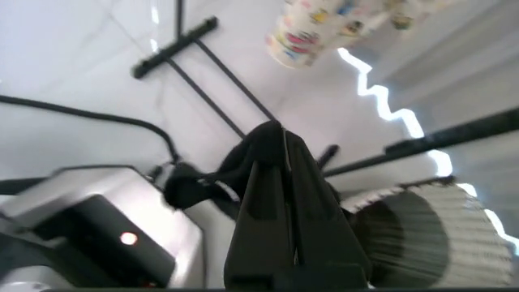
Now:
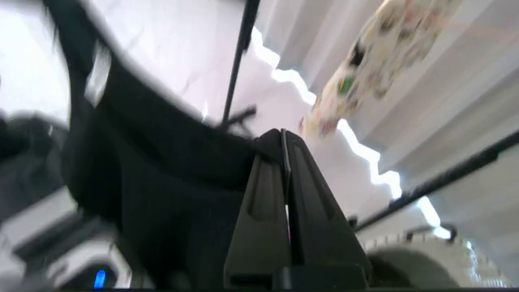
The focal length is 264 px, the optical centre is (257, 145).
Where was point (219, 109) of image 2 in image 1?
[169, 24]
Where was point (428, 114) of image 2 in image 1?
[431, 23]
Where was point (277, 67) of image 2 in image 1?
out of view
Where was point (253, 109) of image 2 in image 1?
[214, 20]
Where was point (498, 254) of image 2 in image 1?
[468, 168]
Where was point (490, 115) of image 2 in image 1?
[508, 25]
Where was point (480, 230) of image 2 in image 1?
[457, 148]
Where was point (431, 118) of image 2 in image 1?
[433, 28]
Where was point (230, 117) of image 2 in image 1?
[186, 34]
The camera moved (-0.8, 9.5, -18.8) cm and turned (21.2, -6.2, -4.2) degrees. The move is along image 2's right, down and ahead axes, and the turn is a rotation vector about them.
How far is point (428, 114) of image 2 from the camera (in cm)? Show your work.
In image 1: (431, 23)
Lens distortion: small
With the camera's turn undone = (431, 23) rotated by (-21.2, 6.2, 4.2) degrees = (462, 137)
Disparity in x = 462 − 428 = 34 px
Pixels from centre = 462 − 257 = 205 px
Depth = (focal length × move right − pixels from centre × move ahead) / disparity = (264 × (-0.8) − 205 × (-18.8)) / 34 = (-211.2 − (-3854)) / 34 = 3642.8 / 34 = 107.1 cm
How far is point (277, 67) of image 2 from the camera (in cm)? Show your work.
In image 1: out of view, so can't triangulate
Depth by eye ≈ 158.9 cm
